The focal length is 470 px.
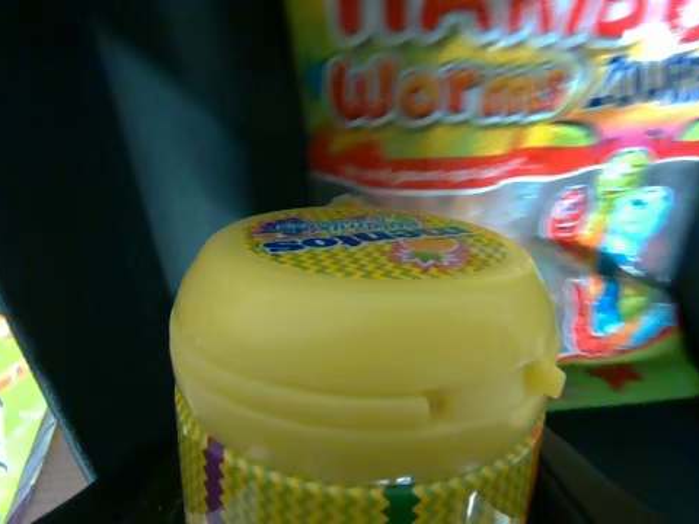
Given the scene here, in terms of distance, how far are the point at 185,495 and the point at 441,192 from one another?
0.092 metres

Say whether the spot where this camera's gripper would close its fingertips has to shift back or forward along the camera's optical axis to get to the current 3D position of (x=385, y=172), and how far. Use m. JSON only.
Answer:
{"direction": "forward", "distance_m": 0.031}

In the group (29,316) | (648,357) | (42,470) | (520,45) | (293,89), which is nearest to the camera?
(29,316)

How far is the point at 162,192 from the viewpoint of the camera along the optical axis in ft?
0.485

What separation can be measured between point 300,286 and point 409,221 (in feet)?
0.138

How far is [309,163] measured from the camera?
144 mm

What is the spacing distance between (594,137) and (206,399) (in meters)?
0.125

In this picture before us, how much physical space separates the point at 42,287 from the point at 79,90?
0.052m

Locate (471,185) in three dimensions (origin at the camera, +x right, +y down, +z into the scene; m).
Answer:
(0.033, -0.021, 0.127)

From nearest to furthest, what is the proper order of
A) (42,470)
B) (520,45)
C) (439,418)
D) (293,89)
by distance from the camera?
(439,418)
(520,45)
(293,89)
(42,470)

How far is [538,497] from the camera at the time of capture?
0.221 ft

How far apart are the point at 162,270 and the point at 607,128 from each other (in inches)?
5.64

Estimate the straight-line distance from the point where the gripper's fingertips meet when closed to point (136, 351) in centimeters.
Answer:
6.8

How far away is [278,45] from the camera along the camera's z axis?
0.132 meters

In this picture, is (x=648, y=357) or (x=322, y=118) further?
(x=648, y=357)

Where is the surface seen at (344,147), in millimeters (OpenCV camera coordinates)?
(-1, -31, 129)

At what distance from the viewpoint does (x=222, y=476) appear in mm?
62

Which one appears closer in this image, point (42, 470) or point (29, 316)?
point (29, 316)

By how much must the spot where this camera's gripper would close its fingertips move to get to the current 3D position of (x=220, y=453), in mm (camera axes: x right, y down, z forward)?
(-16, -9, -34)

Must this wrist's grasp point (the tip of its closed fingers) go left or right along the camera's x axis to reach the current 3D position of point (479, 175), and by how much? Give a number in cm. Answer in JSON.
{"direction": "right", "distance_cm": 3.6}

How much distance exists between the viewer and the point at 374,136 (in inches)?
4.84

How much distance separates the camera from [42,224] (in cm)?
9.4

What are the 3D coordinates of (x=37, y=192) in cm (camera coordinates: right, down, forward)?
(-6.2, -1.4, 9.3)

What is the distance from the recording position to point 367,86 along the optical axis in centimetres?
11.8

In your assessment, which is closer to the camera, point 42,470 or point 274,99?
point 274,99

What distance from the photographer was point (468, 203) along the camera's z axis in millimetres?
130

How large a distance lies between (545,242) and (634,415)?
0.243 ft
